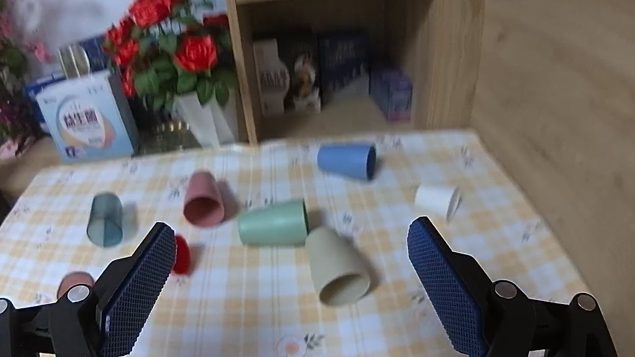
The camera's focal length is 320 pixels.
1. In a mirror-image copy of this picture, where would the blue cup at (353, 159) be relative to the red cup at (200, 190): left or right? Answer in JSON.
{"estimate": "left"}
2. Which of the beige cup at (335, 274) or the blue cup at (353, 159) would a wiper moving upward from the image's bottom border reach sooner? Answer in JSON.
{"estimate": "the beige cup"}
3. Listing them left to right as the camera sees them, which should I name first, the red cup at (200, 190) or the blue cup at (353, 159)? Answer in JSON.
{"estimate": "the red cup"}
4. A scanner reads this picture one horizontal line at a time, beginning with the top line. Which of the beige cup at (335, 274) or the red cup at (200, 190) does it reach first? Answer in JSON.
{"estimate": "the red cup"}
